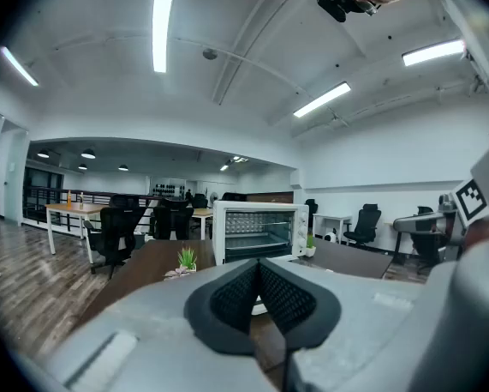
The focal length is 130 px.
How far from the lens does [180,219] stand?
1.635 m

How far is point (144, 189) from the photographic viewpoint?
3.642 meters

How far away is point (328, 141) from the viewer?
8.785 ft

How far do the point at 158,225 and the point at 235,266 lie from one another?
1775 mm

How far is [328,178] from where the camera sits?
2.722 meters

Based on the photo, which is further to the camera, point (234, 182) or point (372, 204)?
point (234, 182)

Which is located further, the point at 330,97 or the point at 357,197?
the point at 357,197

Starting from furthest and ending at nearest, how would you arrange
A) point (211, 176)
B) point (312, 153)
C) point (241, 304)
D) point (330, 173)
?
point (211, 176), point (312, 153), point (330, 173), point (241, 304)

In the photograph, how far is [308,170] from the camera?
126.88 inches

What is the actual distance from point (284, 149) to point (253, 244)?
10.415 ft

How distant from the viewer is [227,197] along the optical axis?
152.2 centimetres

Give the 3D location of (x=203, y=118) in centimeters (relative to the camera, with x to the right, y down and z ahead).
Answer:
(-87.8, -160.2, 239.7)

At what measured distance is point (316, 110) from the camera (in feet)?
7.364

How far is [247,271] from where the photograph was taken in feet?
0.299

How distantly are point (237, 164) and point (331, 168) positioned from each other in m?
3.003

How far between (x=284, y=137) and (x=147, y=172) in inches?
163.84

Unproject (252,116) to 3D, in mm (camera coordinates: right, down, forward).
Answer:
(170, -1922, 2830)
